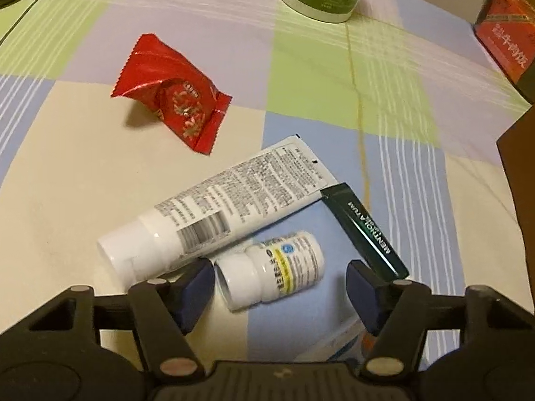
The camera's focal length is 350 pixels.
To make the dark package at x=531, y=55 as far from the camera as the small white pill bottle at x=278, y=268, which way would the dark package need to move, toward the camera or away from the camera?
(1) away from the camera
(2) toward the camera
2
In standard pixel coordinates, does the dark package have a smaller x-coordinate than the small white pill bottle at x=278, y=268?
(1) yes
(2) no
2
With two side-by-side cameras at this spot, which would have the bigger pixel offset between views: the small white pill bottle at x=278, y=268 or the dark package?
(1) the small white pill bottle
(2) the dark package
1
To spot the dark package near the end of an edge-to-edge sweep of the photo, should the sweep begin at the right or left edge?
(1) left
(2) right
1
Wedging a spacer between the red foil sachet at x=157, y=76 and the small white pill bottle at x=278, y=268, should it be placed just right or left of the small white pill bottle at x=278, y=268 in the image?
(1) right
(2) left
2
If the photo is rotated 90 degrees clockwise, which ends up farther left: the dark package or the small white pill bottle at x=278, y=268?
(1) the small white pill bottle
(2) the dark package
1
